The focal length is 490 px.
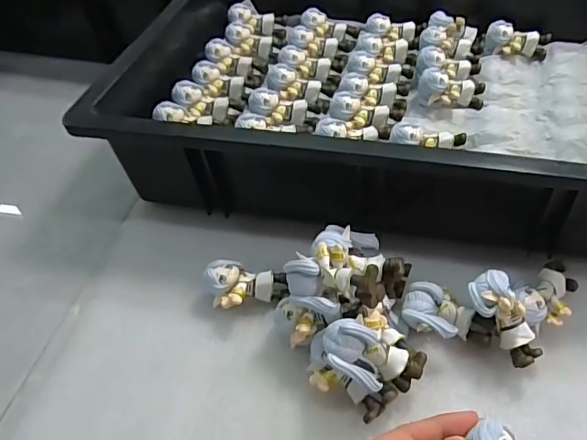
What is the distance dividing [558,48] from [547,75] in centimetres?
5.2

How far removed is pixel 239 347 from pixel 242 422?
5.3cm

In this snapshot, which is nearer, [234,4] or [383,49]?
[383,49]

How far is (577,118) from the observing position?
40.4 centimetres

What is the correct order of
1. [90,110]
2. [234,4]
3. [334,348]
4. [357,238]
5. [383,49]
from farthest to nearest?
[234,4], [383,49], [90,110], [357,238], [334,348]

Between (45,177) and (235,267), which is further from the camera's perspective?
(45,177)

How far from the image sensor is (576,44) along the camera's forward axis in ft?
1.610

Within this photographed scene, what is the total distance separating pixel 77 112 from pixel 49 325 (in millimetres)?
155

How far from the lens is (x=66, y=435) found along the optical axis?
31.5 cm

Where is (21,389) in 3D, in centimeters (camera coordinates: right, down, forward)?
(-17.8, 11.5, 34.4)

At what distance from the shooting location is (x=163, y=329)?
359 millimetres

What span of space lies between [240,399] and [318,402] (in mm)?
51

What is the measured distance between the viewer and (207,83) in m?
0.474

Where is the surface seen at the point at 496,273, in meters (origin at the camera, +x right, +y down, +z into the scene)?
(0.131, 0.034, 0.296)

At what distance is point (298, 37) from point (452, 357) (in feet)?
1.166

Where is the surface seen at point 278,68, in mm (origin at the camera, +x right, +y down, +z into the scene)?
(-10, -137, 469)

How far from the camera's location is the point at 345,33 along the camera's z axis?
21.08 inches

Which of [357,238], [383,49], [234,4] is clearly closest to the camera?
[357,238]

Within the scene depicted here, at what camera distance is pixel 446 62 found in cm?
46.3

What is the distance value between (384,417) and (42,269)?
11.47 inches

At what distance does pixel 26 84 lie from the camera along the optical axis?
0.608 metres

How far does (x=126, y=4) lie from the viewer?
0.574 m
